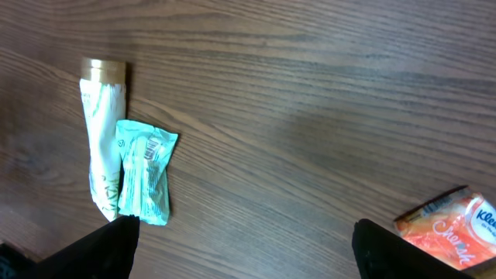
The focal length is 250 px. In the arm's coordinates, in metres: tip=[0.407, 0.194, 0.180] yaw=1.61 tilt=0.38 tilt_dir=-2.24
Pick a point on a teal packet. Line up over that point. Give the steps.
Teal packet: at (145, 142)
Going straight down, the gripper lands at: (296, 140)
Offset right in the picture: about -0.175 m
Offset up in the picture: about -0.009 m
Picture right, in the arm's axes = (cos(yaw), sin(yaw)) = (cos(1.61), sin(1.61)) = (-0.039, 0.999)
Picture up, in the arm's axes = (-sin(yaw), cos(yaw)) = (-0.999, -0.039)
Move = offset right * picture right + offset up * picture up = -0.175 * (-0.039, 0.999) + (-0.009) * (-0.999, -0.039) = (0.016, -0.174) m
Target = tip + move = (0.407, 0.194) + (0.016, -0.174) = (0.423, 0.020) m
Length of the move = sqrt(0.016^2 + (-0.174)^2) = 0.175 m
Lined up to begin with (within 0.02 m)? 0.175 >= 0.02, so no
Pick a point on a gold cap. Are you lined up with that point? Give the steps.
Gold cap: at (104, 70)
Going straight down, the gripper lands at: (296, 140)
Offset right in the picture: about -0.213 m
Offset up in the picture: about 0.074 m
Picture right, in the arm's axes = (cos(yaw), sin(yaw)) = (cos(1.61), sin(1.61)) = (-0.039, 0.999)
Picture up, in the arm's axes = (-sin(yaw), cos(yaw)) = (-0.999, -0.039)
Move = offset right * picture right + offset up * picture up = -0.213 * (-0.039, 0.999) + 0.074 * (-0.999, -0.039) = (-0.066, -0.216) m
Target = tip + move = (0.407, 0.194) + (-0.066, -0.216) = (0.341, -0.022) m
Length of the move = sqrt((-0.066)^2 + (-0.216)^2) = 0.226 m
Lined up (within 0.02 m)? 0.226 >= 0.02, so no
